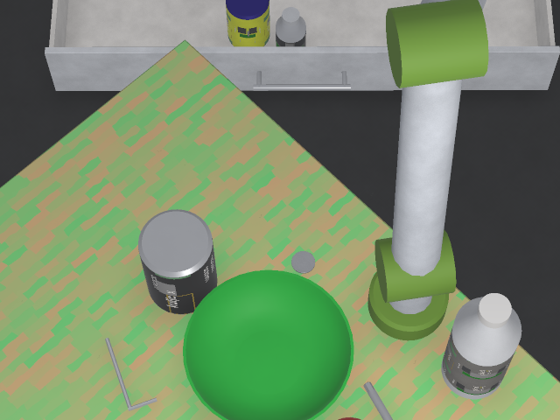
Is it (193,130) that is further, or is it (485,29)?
(193,130)

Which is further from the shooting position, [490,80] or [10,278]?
[490,80]

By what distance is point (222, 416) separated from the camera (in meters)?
1.37

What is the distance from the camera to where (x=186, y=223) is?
138.2cm

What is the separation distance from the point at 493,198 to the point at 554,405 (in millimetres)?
936

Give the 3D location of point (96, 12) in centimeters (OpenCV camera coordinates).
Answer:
(-32.5, -35.0, 246.2)

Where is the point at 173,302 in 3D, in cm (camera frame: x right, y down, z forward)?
(-10.9, 9.5, 142.4)

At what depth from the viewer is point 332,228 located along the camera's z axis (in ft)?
4.92

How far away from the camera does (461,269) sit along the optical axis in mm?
2267

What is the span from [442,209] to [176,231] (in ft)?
0.92

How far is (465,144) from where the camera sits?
2.36 meters

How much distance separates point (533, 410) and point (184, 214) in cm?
40.7

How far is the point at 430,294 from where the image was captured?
1354 mm

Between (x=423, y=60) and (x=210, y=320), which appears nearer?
(x=423, y=60)

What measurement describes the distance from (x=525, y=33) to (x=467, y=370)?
1.21 metres

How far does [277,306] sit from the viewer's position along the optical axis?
1450mm

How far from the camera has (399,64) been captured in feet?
3.52
